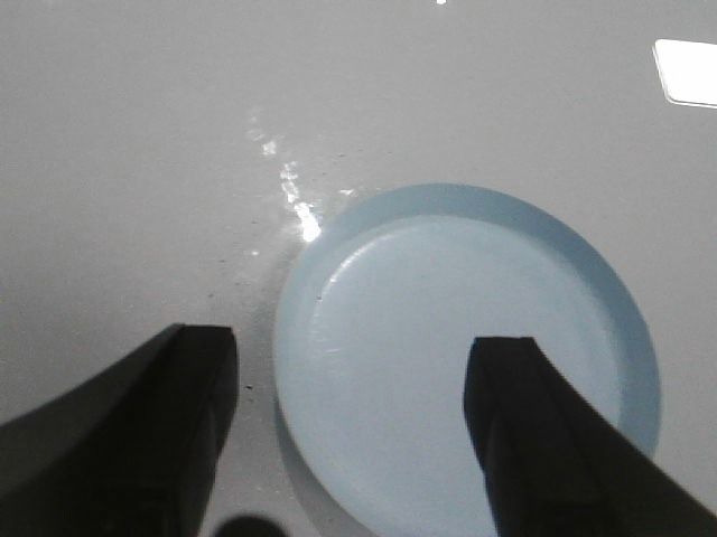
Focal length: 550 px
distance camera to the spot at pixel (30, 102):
344 mm.
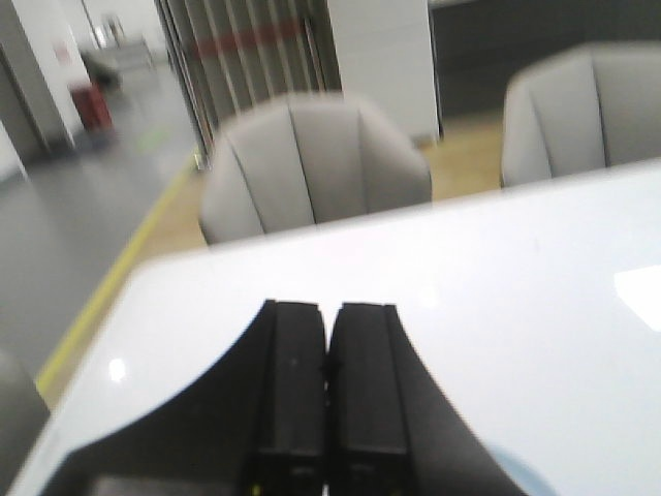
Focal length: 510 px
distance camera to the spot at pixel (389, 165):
1065 mm.
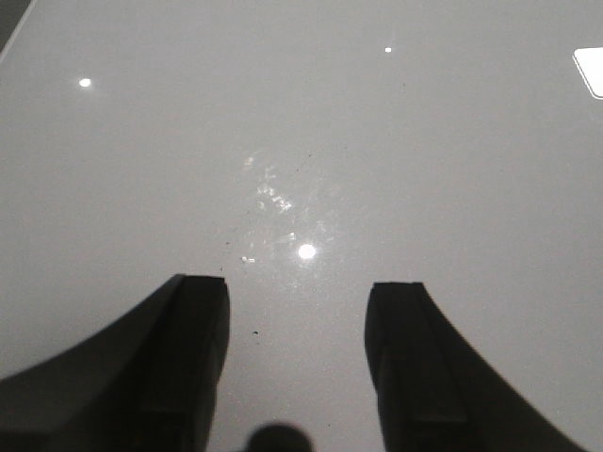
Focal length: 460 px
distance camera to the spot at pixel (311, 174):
362 mm.
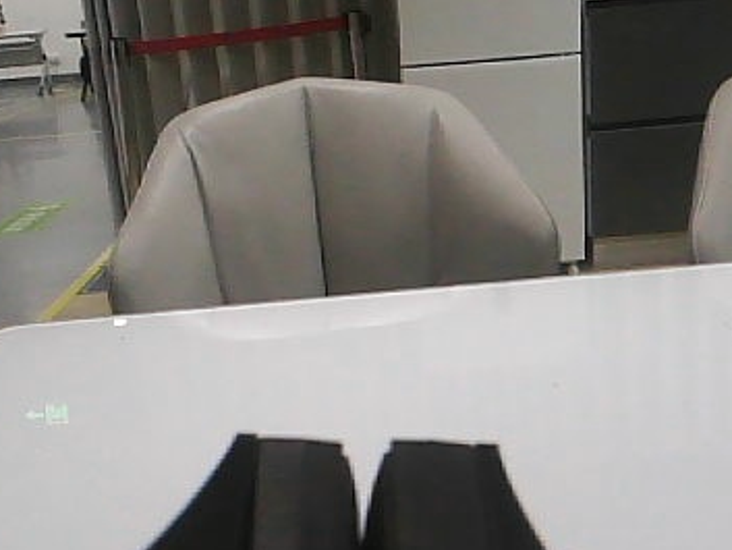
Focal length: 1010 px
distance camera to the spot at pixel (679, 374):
700 mm.
